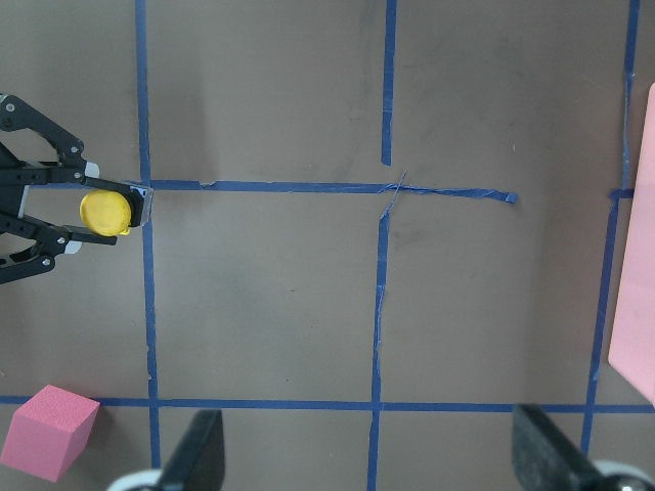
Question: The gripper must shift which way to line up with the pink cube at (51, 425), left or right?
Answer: left

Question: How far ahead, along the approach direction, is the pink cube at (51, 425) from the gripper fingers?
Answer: 11.1 inches

